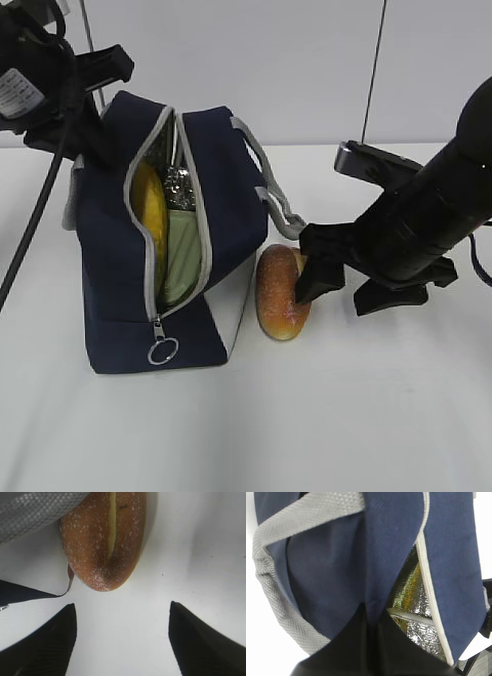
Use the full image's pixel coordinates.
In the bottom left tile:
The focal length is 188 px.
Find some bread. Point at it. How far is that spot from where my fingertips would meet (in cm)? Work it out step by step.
Where the fingertips would meet: pixel (122, 616), depth ≈ 12.1 cm
Bread: pixel (104, 538), depth ≈ 13.1 cm
Forward = object depth − fingertip depth = 13.1 − 12.1 = 1.0 cm
Right of the fingertips ≈ -1.2 cm
Down from the fingertips ≈ -5.3 cm
Straight-line distance = √(forward² + right² + down²) = √(1.0² + (-1.2)² + (-5.3)²) = 5.5 cm
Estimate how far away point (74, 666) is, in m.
0.25
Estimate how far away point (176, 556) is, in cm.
17.0
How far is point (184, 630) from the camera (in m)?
0.09
